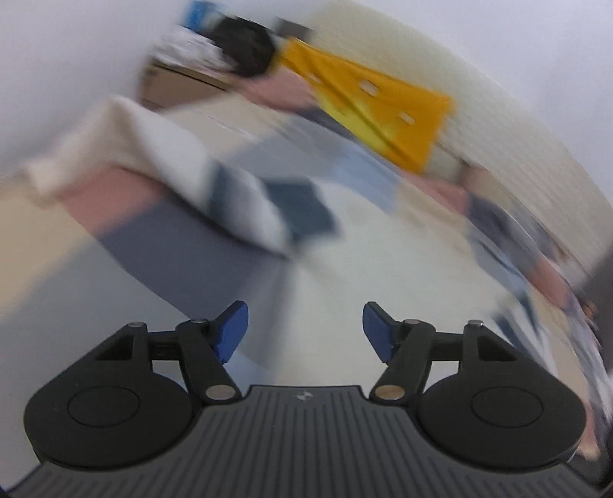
Is the spot at pixel (367, 9) at less than 2 m from the camera? Yes or no?

Yes.

How far does the spot at pixel (511, 70) lie from the point of view of this shot?

0.791 m.

Order the spot at pixel (309, 306) and the spot at pixel (171, 51) by distance to the camera: which is closest?

The spot at pixel (309, 306).

